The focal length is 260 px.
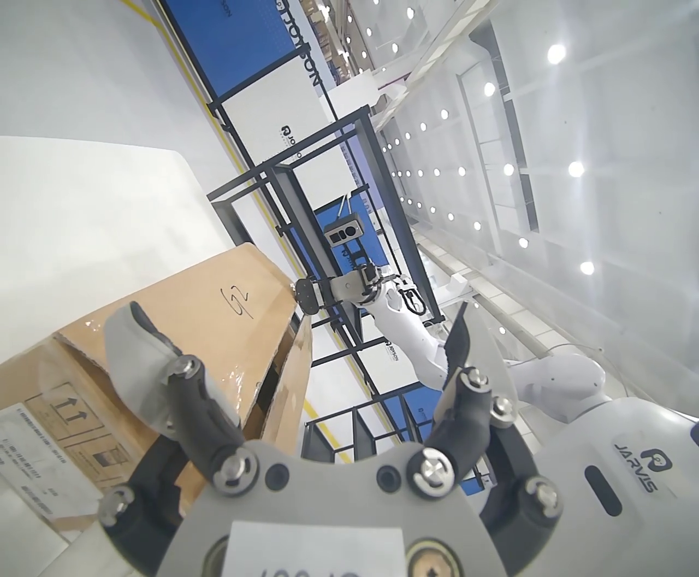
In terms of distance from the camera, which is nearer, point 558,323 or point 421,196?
point 558,323

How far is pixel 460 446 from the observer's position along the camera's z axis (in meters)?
0.06

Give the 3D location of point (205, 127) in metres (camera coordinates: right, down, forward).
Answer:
(-1.183, -1.528, 2.325)

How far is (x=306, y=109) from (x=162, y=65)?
1.25 metres

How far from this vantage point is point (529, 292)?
16.094ft

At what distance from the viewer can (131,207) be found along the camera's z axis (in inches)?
16.38

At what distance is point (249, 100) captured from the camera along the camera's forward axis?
98.89 inches

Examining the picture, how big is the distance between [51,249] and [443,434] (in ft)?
1.37

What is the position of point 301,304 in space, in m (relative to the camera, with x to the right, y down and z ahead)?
(-0.051, 0.017, 0.410)

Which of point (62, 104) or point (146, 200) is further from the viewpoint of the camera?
point (62, 104)

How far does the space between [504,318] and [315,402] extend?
4.55 m

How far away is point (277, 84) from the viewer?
2441 mm

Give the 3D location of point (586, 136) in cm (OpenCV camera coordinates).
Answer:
(340.2, -211.1, 322.9)

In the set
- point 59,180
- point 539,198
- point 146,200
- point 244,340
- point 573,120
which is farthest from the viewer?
point 539,198

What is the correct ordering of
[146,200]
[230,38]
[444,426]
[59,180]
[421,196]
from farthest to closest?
1. [421,196]
2. [230,38]
3. [146,200]
4. [59,180]
5. [444,426]

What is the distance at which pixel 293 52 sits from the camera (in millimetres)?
2328

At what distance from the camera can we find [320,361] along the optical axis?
1.18 meters

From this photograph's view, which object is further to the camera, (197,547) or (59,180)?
(59,180)

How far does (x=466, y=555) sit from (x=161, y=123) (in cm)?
240.0

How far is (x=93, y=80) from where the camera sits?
122.5 cm

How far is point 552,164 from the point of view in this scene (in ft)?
12.40

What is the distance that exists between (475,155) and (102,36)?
5.40 metres

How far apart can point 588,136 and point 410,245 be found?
430.8cm
